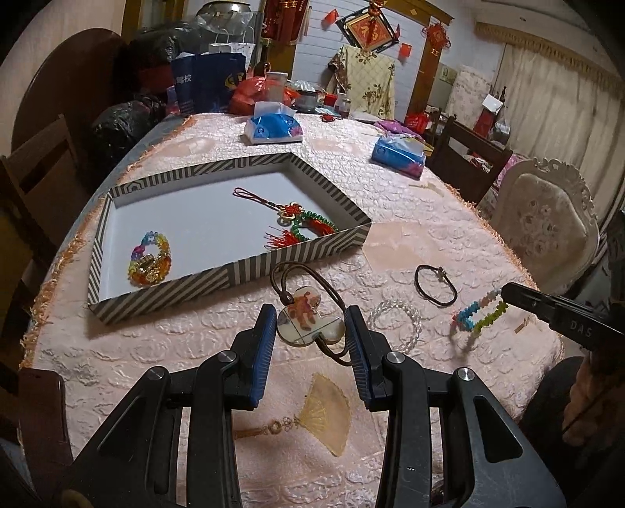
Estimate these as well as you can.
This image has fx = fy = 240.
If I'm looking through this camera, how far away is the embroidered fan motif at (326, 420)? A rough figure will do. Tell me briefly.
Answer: 6 inches, roughly.
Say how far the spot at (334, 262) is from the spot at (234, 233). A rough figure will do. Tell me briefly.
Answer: 5 inches or so.
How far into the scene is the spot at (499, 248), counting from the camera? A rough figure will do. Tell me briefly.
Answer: About 15 inches from the camera.
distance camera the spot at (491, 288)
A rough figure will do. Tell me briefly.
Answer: Depth: 12 inches.
